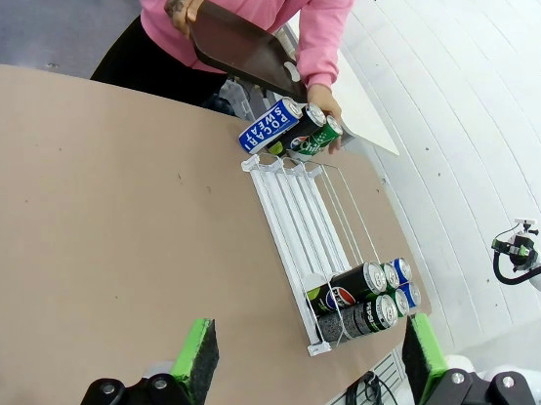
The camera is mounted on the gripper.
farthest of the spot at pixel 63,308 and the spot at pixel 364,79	The spot at pixel 364,79
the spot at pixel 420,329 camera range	4.4 inches
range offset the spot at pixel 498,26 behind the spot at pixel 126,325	48.4 inches
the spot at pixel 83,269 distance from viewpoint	14.4 inches
